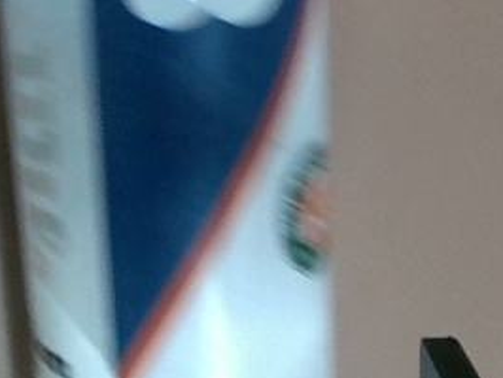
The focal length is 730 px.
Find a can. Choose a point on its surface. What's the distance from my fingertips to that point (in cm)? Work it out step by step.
Where the fingertips would meet: at (207, 358), depth ≈ 16.4 cm
Can: at (178, 205), depth ≈ 15.1 cm
Ahead = object depth - fingertip depth = 15.1 - 16.4 = -1.3 cm
Right of the fingertips ≈ -0.5 cm
Down from the fingertips ≈ -3.6 cm
Total distance = √(ahead² + right² + down²) = √((-1.3)² + (-0.5)² + (-3.6)²) = 3.9 cm
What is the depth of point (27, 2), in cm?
15.4
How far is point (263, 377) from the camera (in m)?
0.163
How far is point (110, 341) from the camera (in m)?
0.156
